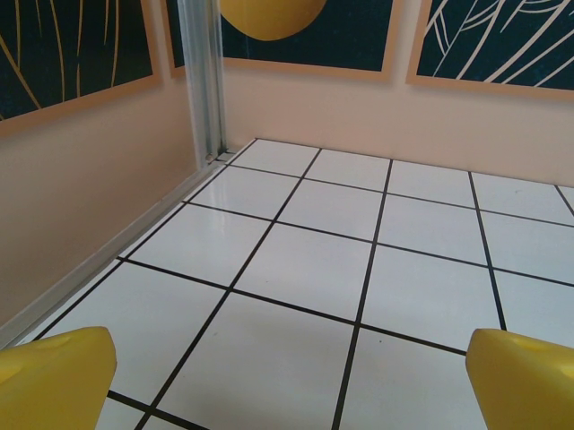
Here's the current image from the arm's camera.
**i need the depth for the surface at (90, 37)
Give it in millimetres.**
As far as I can tell, the surface at (90, 37) is 328 mm from the camera.

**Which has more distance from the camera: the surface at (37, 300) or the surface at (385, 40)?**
Of the surface at (385, 40) and the surface at (37, 300), the camera is farther from the surface at (385, 40).

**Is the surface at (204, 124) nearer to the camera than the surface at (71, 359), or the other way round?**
Of the surface at (71, 359) and the surface at (204, 124), the one in front from the camera's view is the surface at (71, 359).

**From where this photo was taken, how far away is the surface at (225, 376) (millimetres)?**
In camera coordinates, the surface at (225, 376) has a depth of 215 mm.

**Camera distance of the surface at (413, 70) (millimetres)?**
Relative to the camera, the surface at (413, 70) sits at a depth of 425 mm.

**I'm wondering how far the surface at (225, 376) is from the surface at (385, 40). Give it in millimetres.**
In the real scene, the surface at (385, 40) and the surface at (225, 376) are separated by 401 mm, point to point.

